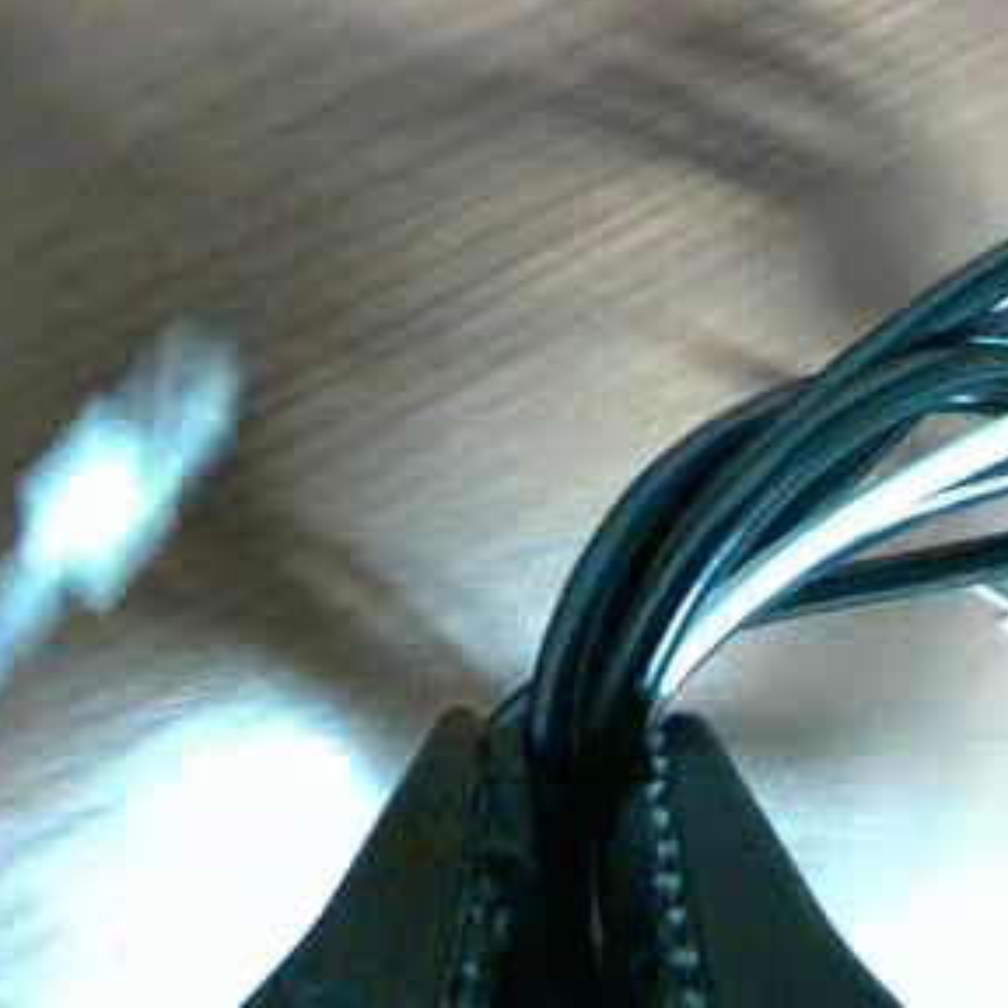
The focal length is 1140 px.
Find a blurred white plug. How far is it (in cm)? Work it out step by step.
Position in the image: (138, 453)
Edge pixels: (39, 578), (227, 343)
Apparent size = √((227 − 39)² + (578 − 343)²) = 301 px
Physical size ≈ 3.5 cm
Distance from the camera = focal length × physical size ÷ apparent size = 1140 × 3.5 ÷ 301 = 13.3 cm
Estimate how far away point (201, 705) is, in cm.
13.8
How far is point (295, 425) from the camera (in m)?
0.143
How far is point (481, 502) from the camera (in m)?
0.152
